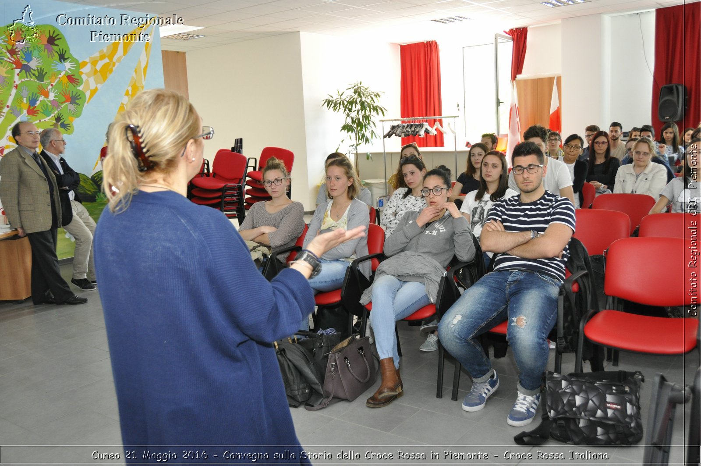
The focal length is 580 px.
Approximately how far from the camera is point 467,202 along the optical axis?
4191 millimetres

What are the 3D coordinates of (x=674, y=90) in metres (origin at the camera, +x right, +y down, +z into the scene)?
(5.38, -2.36, 9.65)

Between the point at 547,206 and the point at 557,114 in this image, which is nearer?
the point at 547,206

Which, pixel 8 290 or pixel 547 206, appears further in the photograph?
pixel 8 290

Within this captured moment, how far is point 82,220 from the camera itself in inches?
242

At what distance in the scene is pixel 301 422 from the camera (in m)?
2.92

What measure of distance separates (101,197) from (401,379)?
18.7 feet

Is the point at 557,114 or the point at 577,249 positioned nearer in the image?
the point at 577,249

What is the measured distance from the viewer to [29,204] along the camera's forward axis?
5.18 m

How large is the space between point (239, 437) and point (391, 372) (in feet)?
6.02

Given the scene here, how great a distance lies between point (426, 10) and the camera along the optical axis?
8992 mm

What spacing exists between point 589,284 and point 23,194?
185 inches

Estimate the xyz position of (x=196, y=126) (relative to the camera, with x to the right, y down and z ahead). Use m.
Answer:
(-0.35, -0.24, 1.33)

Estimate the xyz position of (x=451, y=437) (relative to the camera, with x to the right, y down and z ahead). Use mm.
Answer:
(466, 945, 2689)

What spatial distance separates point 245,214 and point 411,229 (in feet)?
18.7

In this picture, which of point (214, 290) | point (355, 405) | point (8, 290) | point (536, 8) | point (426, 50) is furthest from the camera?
point (426, 50)

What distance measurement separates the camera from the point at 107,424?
3031 millimetres

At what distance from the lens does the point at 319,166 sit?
1060 cm

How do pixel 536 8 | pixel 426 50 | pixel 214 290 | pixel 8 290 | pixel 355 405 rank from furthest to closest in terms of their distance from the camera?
pixel 426 50, pixel 536 8, pixel 8 290, pixel 355 405, pixel 214 290

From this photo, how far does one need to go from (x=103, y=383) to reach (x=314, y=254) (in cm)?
266

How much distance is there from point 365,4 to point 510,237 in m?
6.09

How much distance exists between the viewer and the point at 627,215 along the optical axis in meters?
4.02

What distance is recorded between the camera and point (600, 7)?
9.41 meters
